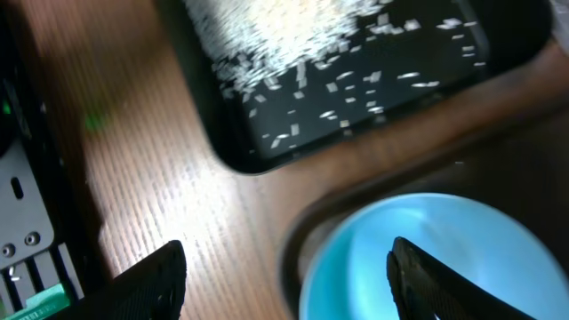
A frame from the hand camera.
[INFO] the spot at (156, 257)/the spot at (64, 265) farther from lens: the spot at (64, 265)
[INFO] range to the spot at (42, 268): 19.0 cm
[INFO] the spot at (445, 158) z distance from camera: 18.0 cm
[INFO] camera range to the spot at (255, 96): 19.6 cm
[INFO] distance the spot at (64, 265) to the spot at (445, 158): 25.8 cm
[INFO] spatial distance the spot at (156, 257) to the spot at (83, 52): 21.0 cm
